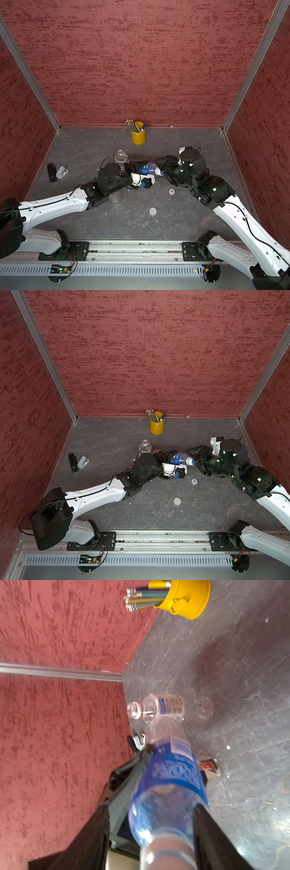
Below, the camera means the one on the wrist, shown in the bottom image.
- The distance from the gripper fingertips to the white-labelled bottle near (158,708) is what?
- 228mm
